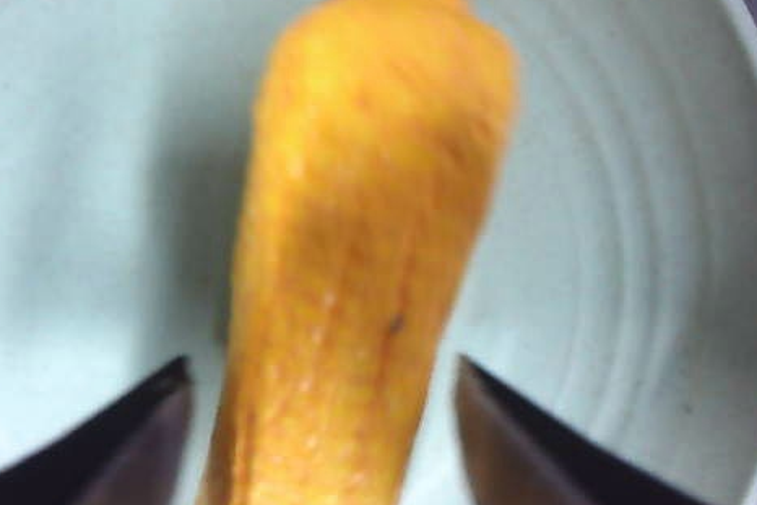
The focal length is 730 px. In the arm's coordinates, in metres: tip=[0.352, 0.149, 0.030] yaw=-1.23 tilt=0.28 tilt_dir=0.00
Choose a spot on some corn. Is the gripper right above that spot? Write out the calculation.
Corn: at (361, 302)
Going straight down, the gripper lands at: (324, 374)
Offset right in the picture ≈ 0.003 m
Offset up in the picture ≈ 0.018 m
Picture right, in the arm's axes = (cos(yaw), sin(yaw)) = (cos(-1.23), sin(-1.23)) = (0.334, -0.942)
Picture up, in the arm's axes = (-sin(yaw), cos(yaw)) = (0.942, 0.334)
Move = offset right × picture right + offset up × picture up = 0.003 × (0.334, -0.942) + 0.018 × (0.942, 0.334) = (0.018, 0.003) m
Target = tip + move = (0.352, 0.149) + (0.018, 0.003) = (0.370, 0.152) m
Distance to move = √(0.018² + 0.003²) = 0.018 m
Lined up (within 0.02 m)? 0.018 < 0.02, so yes
